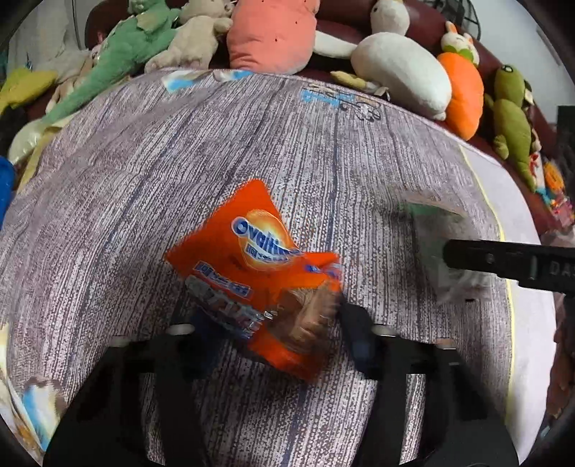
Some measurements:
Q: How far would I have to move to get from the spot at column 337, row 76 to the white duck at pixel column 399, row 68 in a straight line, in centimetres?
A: 14.9 centimetres
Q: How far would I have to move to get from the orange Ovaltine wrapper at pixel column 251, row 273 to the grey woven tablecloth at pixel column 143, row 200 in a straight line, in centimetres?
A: 12.9 centimetres
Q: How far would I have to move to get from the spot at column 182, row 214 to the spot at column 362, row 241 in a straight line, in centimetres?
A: 13.1 centimetres
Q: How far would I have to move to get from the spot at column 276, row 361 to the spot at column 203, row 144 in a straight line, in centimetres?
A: 19.1 centimetres
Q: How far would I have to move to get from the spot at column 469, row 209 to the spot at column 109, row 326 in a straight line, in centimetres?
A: 35.7 centimetres
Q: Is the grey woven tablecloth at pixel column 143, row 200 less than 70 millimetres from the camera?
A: no
